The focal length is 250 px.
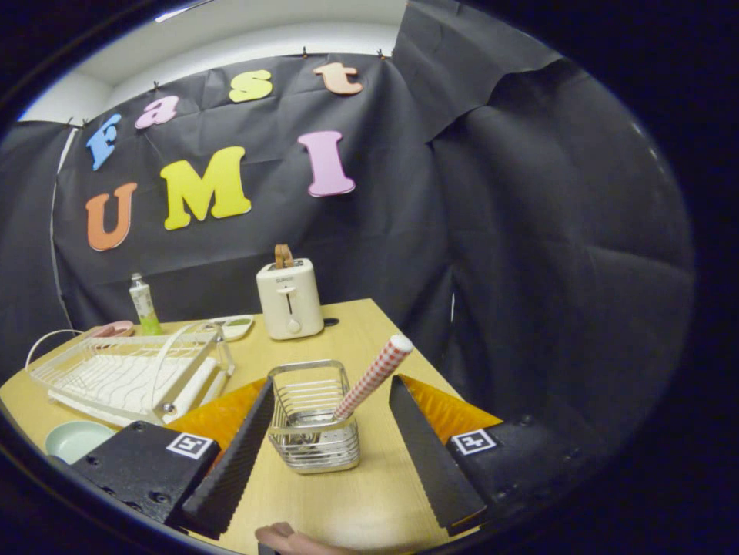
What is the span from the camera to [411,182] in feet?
2.857

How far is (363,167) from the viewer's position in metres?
0.830

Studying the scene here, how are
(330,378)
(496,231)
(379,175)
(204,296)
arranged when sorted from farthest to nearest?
(379,175)
(204,296)
(496,231)
(330,378)

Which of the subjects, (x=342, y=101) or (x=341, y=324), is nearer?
(x=341, y=324)

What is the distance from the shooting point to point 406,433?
104mm

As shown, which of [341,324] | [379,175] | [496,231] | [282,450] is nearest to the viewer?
[282,450]

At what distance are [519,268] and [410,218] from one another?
18.30 inches

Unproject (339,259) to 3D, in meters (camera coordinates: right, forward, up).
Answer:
(-0.100, 0.843, 0.071)

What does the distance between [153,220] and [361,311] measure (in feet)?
2.764

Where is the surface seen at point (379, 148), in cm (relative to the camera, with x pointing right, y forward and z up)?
(6.0, 83.5, 56.8)

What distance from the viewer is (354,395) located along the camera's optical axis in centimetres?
12.8

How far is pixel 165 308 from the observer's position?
679 millimetres

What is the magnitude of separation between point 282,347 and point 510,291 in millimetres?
581

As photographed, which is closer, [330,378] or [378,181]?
[330,378]

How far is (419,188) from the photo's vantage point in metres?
0.878

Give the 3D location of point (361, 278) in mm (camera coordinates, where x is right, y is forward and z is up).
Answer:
(-28, 868, -5)

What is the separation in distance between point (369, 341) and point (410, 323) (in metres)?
0.526

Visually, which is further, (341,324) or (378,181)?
(378,181)

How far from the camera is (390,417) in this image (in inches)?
9.22

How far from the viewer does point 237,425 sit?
0.258 feet

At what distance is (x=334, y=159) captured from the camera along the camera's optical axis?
0.793m

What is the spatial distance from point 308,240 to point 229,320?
1.292ft

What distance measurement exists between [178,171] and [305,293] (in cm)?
78.7
